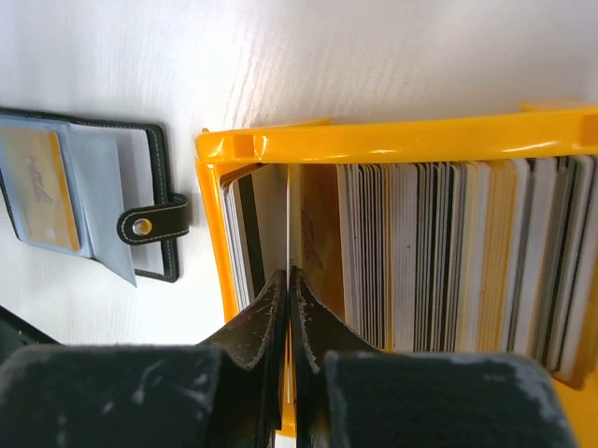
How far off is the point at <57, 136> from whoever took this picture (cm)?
23.5 cm.
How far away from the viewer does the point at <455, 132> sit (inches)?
3.4 in.
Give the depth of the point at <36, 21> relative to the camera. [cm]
22.3 cm.
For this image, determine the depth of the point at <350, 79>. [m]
0.168 m.
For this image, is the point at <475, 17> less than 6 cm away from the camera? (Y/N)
N.
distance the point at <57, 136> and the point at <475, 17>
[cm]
24.6 cm.
